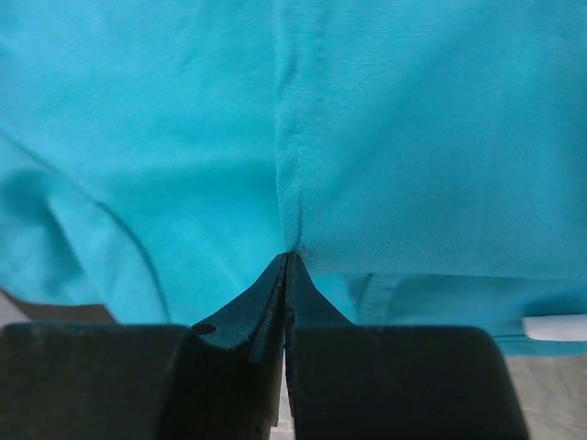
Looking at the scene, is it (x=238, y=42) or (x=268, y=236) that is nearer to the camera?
(x=238, y=42)

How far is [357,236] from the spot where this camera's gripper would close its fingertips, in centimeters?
3.1

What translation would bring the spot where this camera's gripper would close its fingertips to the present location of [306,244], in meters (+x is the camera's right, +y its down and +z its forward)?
(0.008, -0.007, 0.008)

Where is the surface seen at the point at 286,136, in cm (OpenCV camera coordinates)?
(-0.6, -3.2, 14.2)

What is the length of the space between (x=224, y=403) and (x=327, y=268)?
0.115 m

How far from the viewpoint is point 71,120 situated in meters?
0.161

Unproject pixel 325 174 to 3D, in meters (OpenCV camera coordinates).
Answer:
(0.010, -0.017, 0.145)

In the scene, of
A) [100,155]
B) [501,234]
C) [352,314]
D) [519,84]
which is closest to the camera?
[519,84]

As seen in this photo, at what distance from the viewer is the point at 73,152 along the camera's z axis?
165 mm

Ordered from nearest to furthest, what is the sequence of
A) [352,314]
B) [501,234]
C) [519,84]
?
[519,84] → [501,234] → [352,314]

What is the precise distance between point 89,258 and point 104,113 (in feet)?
0.285

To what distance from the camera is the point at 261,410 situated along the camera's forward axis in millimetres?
65

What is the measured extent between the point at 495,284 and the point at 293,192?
9.7 centimetres

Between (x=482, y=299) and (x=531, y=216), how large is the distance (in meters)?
0.048

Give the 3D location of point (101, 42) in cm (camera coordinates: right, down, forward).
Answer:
(-8.2, -7.2, 14.6)

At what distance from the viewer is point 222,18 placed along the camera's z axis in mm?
129

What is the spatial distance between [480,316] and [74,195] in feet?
0.682

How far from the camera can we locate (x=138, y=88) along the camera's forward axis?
0.151 meters

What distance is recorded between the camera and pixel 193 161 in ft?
0.510

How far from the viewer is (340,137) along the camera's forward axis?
137 millimetres

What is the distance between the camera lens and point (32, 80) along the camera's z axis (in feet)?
0.521

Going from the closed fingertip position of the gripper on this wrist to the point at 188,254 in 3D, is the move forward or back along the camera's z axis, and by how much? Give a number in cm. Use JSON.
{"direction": "forward", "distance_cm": 4.9}

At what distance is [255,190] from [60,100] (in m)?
0.096

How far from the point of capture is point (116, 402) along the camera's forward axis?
30 millimetres

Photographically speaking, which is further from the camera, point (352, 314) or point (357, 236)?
point (352, 314)

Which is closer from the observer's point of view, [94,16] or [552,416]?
[94,16]

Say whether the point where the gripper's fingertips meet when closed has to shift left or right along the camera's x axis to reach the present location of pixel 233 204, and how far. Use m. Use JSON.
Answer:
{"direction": "left", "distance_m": 0.027}
